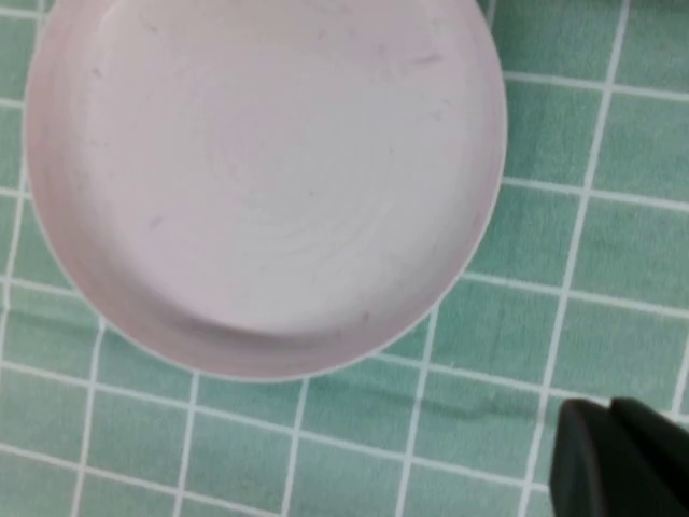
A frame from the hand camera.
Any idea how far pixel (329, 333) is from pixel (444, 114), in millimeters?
Approx. 106 millimeters.
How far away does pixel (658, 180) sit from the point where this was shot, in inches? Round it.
Approx. 11 inches.
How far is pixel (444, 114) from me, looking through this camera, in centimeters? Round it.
Approx. 27 centimeters.
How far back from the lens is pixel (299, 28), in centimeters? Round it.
Approx. 28 centimeters.
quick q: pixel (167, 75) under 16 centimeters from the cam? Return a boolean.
False
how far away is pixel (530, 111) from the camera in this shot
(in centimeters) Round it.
Approx. 28 centimeters.
